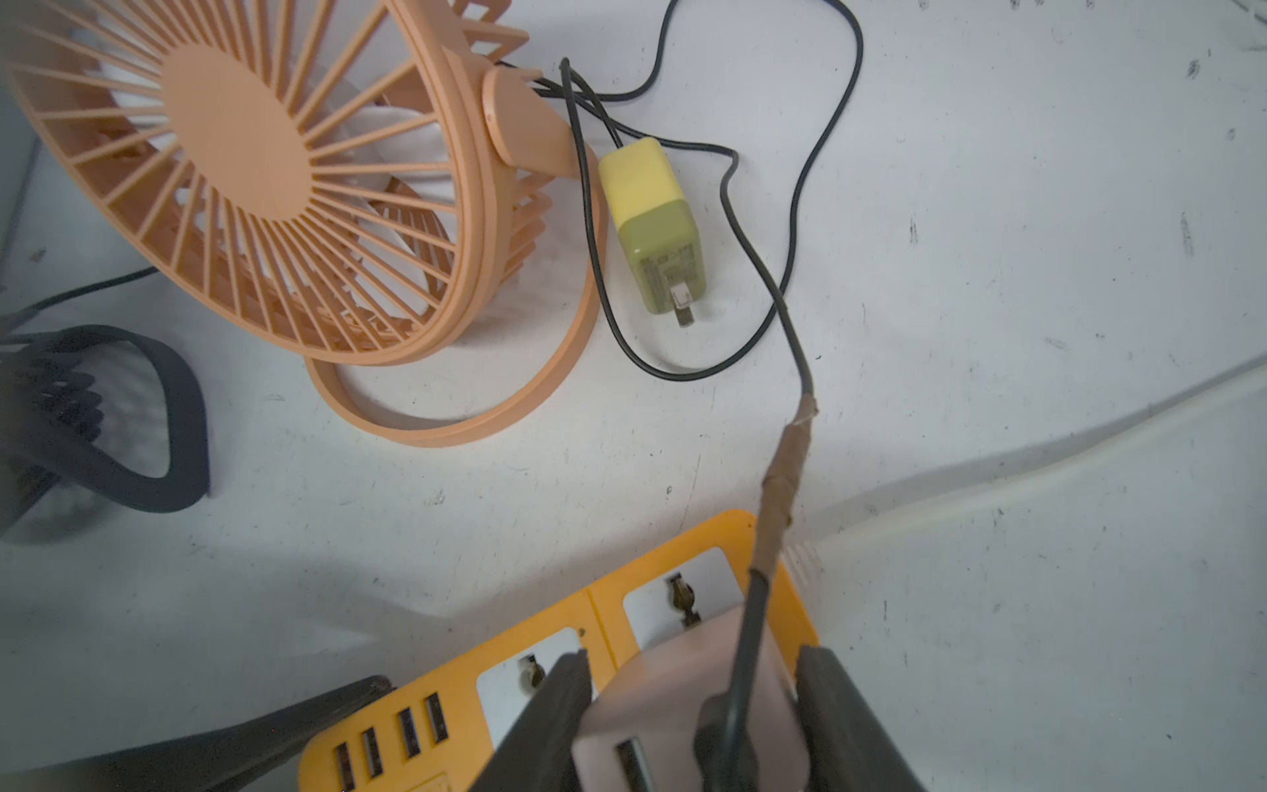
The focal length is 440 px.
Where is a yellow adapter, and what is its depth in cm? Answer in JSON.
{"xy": [657, 232], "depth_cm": 15.1}
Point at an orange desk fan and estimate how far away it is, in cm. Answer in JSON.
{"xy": [323, 171], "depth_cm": 11.9}
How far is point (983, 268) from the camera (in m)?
0.178
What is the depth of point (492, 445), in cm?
18.3
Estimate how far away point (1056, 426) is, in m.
0.160
